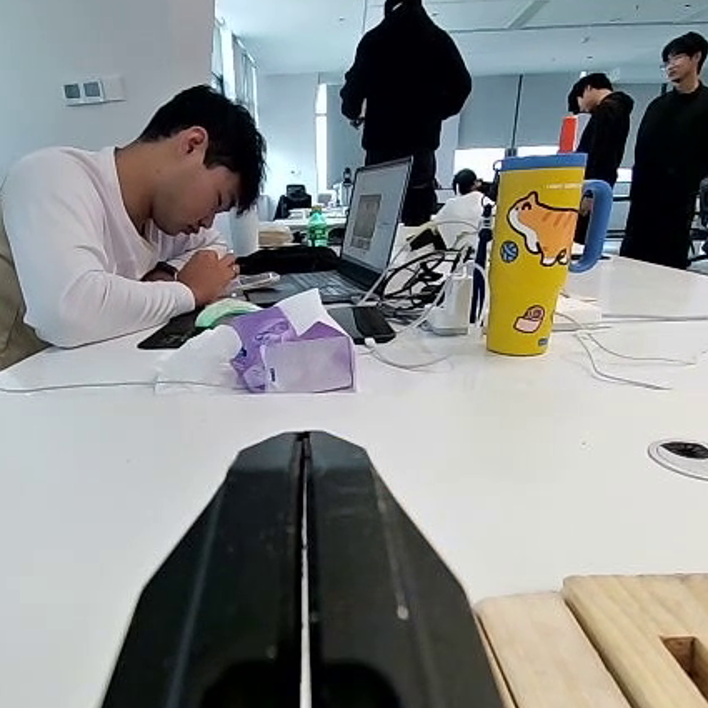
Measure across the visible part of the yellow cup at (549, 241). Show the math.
True size ≈ 20.7 cm
Edges: (535, 354), (560, 156)
Size in pixels = √((560 − 535)² + (354 − 156)²) = 200 px
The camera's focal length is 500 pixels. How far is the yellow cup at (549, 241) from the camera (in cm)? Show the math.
Distance from the camera = focal length × true size / size in pixels = 500 × 20.7 / 200 = 51.8 cm
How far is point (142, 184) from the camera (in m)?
0.956
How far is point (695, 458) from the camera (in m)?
0.340
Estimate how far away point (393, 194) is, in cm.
94.8
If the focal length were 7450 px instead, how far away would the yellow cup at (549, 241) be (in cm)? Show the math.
Distance from the camera = focal length × true size / size in pixels = 7450 × 20.7 / 200 = 771.1 cm
